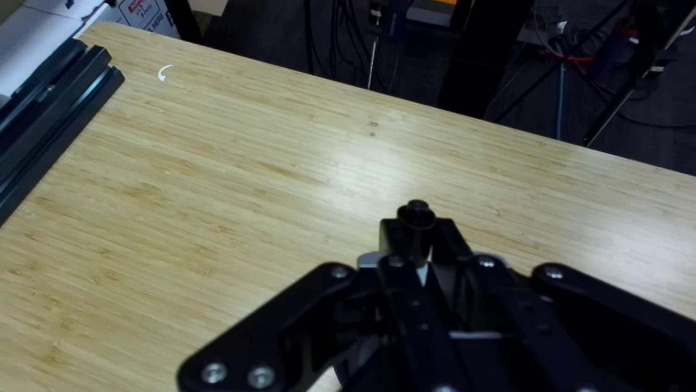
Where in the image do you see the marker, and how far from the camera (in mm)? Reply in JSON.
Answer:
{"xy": [417, 212], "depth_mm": 163}

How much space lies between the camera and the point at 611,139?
137.7 cm

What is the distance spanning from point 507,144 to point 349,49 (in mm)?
1176

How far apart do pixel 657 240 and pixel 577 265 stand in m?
0.084

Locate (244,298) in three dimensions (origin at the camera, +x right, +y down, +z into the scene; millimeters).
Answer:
(-88, 86, 344)

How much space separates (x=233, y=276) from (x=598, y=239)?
1.097 feet

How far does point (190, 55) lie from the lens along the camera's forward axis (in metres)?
0.476

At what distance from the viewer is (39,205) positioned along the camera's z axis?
383 mm

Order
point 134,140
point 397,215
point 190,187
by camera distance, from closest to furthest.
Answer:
1. point 397,215
2. point 190,187
3. point 134,140

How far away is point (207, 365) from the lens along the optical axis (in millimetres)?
84

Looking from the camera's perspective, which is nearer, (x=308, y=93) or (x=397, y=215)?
(x=397, y=215)

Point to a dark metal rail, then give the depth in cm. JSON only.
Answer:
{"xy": [49, 120], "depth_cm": 39.5}

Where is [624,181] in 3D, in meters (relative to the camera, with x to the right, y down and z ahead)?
(0.275, -0.016, 0.397)

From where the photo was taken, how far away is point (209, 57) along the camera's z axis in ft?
1.557

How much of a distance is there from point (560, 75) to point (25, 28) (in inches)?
61.33

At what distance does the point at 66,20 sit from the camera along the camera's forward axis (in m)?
0.614

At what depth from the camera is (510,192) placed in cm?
39.2

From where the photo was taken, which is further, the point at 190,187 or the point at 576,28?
the point at 576,28

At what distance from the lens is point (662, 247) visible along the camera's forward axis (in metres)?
0.366
